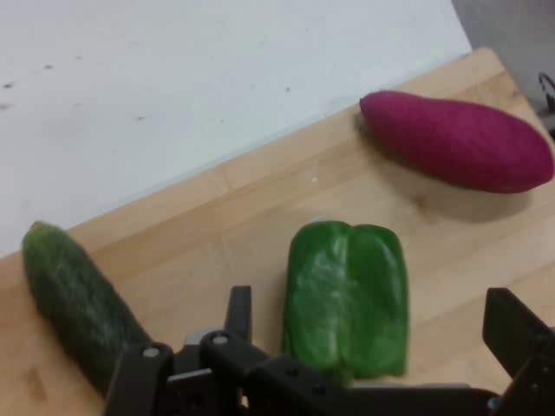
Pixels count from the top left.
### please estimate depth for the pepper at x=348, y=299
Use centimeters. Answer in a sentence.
The camera depth at the pepper at x=348, y=299 is 25.2 cm.

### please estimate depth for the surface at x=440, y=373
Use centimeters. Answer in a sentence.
The camera depth at the surface at x=440, y=373 is 30.1 cm.

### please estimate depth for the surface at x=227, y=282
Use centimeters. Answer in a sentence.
The camera depth at the surface at x=227, y=282 is 31.8 cm.

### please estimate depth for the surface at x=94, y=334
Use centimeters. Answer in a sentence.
The camera depth at the surface at x=94, y=334 is 28.2 cm.

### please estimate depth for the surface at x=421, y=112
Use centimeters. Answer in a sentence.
The camera depth at the surface at x=421, y=112 is 30.2 cm.

